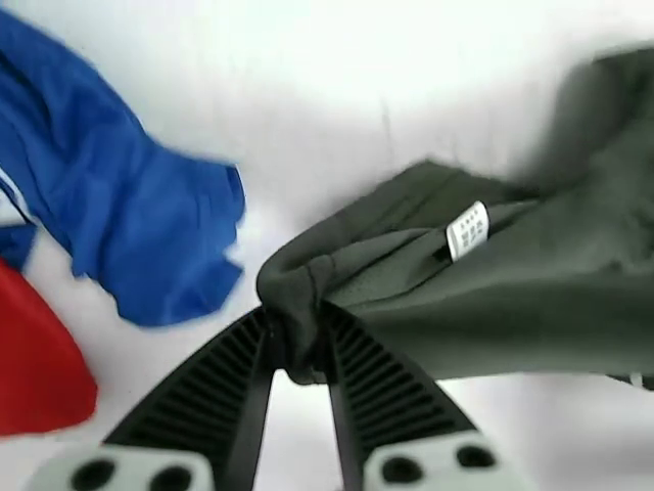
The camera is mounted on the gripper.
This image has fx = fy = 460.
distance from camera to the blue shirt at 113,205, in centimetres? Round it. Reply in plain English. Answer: The distance between the lens and the blue shirt at 113,205 is 22 centimetres.
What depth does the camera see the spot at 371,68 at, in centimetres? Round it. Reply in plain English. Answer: From the lens, the spot at 371,68 is about 21 centimetres away.
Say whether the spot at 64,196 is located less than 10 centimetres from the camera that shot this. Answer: No
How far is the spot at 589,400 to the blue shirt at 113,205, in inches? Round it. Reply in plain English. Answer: The blue shirt at 113,205 lies at a distance from the spot at 589,400 of about 11 inches.
